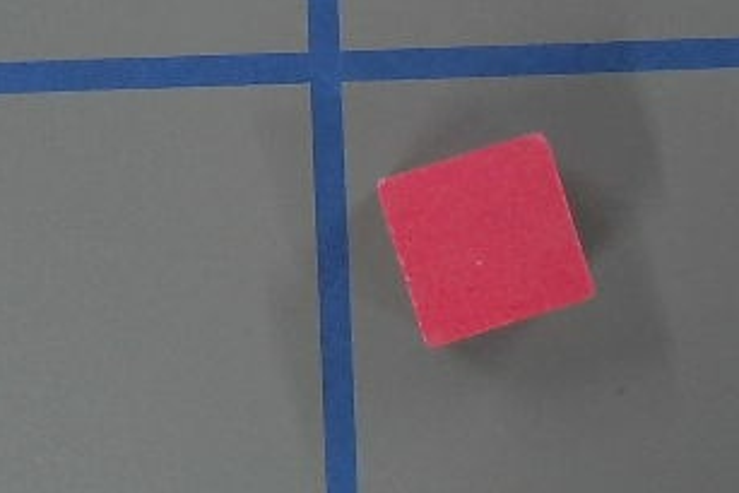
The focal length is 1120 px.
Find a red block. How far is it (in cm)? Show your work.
Position in the image: (489, 253)
Endpoints: (400, 265), (570, 213)
Span in the image = √((570 − 400)² + (265 − 213)²) = 178 px
True span ≈ 4.9 cm
Distance = focal length × true span / span in the image = 1120 × 4.9 / 178 = 30.8 cm
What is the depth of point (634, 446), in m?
0.36
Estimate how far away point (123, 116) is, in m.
0.35
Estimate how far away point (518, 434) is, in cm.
36.0
